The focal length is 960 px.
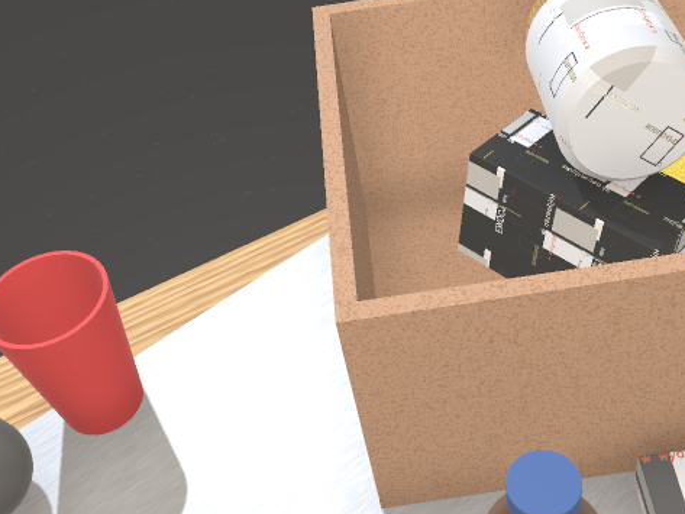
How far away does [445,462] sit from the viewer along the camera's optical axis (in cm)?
52.1

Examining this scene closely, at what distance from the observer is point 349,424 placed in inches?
23.39

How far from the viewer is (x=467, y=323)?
0.436 meters

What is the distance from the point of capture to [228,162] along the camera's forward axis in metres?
2.034

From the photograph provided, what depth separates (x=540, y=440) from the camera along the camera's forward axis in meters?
0.512

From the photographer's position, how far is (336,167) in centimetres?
50.1

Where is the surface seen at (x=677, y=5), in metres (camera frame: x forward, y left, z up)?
(0.609, -0.217, 0.164)

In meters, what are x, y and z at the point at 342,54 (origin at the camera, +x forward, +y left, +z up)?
(0.623, 0.000, 0.132)

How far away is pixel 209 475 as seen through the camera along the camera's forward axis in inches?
23.05

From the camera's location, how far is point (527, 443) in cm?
51.3

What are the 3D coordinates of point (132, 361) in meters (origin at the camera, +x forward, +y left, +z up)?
(0.610, 0.131, -0.065)

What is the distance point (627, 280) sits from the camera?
0.421 m
